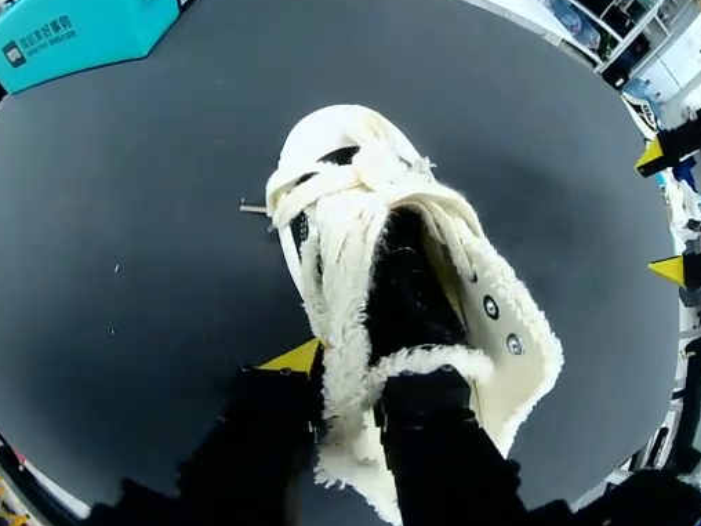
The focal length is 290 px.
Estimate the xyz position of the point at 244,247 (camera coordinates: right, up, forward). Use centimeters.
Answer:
(-6.7, 0.9, 17.6)

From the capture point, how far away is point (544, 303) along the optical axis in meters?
0.200

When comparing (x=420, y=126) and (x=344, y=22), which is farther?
(x=344, y=22)

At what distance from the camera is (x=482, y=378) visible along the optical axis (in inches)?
4.21

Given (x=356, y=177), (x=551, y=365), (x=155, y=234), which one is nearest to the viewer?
(x=551, y=365)

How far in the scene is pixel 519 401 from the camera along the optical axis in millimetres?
95

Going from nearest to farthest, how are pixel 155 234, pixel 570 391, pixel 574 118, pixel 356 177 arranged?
pixel 356 177
pixel 155 234
pixel 570 391
pixel 574 118

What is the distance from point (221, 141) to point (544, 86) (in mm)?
399

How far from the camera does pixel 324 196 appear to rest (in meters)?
0.120

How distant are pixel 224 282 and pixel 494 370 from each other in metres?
0.156

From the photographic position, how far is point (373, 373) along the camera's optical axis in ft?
0.315

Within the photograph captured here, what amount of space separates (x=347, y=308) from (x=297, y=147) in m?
0.094

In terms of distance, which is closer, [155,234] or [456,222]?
[456,222]

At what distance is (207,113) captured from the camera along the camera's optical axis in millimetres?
193

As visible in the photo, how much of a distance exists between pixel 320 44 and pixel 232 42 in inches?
3.66

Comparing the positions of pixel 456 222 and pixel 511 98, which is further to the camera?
pixel 511 98

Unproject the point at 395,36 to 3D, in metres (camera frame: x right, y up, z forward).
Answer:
(0.050, 0.246, 0.246)

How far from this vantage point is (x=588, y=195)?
0.240 metres

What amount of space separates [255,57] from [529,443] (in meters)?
0.420

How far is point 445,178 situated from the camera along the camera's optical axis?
21.0 centimetres

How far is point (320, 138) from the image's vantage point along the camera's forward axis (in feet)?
0.470

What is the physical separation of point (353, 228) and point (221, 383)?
0.128 metres

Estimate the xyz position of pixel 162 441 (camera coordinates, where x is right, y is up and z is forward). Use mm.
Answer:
(-125, -124, 139)
